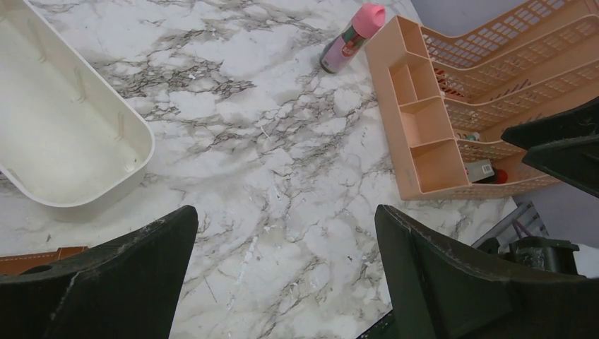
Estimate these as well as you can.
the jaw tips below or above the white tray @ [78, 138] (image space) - below
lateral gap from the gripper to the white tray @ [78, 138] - 22.3 cm left
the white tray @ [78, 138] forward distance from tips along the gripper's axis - 14.9 cm
